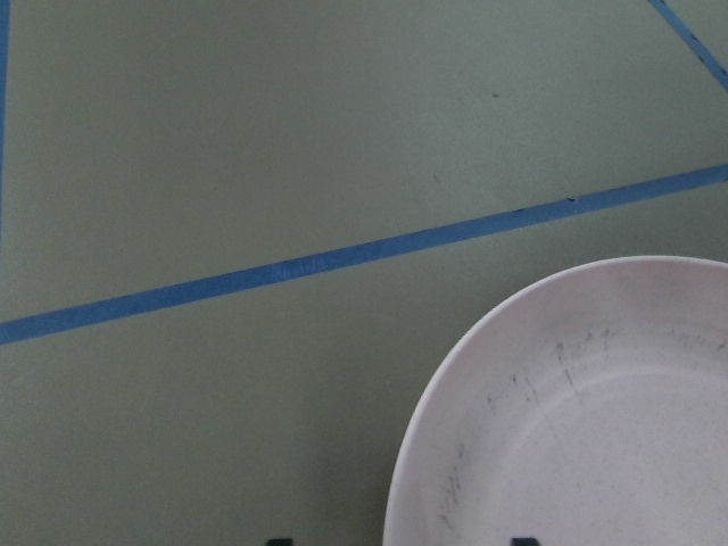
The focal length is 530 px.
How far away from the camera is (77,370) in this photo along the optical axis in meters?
0.206

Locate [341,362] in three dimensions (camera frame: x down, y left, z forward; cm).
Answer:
(3.5, 0.9, 21.5)

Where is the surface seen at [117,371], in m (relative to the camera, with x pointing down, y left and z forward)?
(0.037, 0.097, 0.207)

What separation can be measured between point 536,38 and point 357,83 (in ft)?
0.385

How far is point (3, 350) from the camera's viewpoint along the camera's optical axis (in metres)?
0.208

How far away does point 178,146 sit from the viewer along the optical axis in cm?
26.2

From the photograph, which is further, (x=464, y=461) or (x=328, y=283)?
(x=328, y=283)

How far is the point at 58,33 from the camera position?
0.971 ft

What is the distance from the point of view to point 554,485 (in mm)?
188

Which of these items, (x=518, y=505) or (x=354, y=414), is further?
(x=354, y=414)

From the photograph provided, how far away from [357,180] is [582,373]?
0.438 ft

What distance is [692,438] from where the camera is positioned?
0.200 metres

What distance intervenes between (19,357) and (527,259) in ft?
0.712

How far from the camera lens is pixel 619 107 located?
0.968ft

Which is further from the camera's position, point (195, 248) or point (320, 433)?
point (195, 248)

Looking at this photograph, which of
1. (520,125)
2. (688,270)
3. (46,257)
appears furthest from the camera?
(520,125)

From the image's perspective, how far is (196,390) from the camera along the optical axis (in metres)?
0.206

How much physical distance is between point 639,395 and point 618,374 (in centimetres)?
1.1

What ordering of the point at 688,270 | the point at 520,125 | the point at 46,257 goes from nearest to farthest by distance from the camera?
the point at 688,270 → the point at 46,257 → the point at 520,125

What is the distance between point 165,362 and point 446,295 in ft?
0.393

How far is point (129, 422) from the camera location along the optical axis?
0.651 ft

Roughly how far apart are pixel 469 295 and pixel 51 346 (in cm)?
17.3

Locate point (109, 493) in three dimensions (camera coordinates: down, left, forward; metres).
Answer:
(0.077, 0.090, 0.187)
